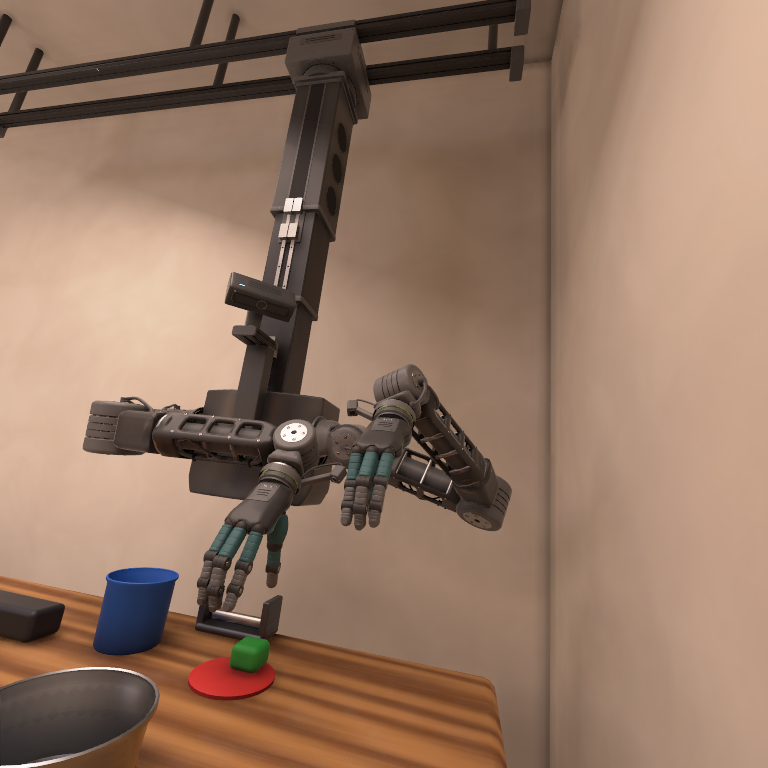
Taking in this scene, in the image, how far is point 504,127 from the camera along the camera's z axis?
162.4cm

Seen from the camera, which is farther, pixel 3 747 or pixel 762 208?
pixel 762 208

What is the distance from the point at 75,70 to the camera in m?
1.489

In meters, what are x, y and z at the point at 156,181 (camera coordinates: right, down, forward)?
(-1.132, -1.008, 1.949)

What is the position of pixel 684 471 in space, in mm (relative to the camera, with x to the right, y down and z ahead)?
(366, 107, 477)

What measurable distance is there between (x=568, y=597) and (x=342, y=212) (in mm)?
1575

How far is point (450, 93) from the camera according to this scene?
1.728m

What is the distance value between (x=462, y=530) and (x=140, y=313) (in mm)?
1625

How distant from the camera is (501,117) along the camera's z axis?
1640 millimetres

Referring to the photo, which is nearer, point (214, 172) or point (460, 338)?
point (460, 338)

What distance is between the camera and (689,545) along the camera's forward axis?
0.458m

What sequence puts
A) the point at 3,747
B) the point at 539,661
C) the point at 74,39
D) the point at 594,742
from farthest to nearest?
the point at 74,39, the point at 539,661, the point at 594,742, the point at 3,747

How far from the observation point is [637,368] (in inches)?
24.76

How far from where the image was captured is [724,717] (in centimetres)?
38.3

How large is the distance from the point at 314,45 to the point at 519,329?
112.8 centimetres

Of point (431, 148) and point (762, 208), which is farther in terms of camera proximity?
point (431, 148)

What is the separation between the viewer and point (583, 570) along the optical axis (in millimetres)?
851

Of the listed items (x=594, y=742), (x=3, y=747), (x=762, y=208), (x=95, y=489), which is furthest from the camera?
(x=95, y=489)

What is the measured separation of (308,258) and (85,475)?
132.1 cm

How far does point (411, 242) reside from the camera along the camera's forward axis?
1566 mm

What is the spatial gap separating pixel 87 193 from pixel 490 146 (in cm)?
201.7

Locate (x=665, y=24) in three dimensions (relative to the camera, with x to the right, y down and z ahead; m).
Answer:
(0.428, -0.546, 0.595)

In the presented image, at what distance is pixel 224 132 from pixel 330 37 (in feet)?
3.176
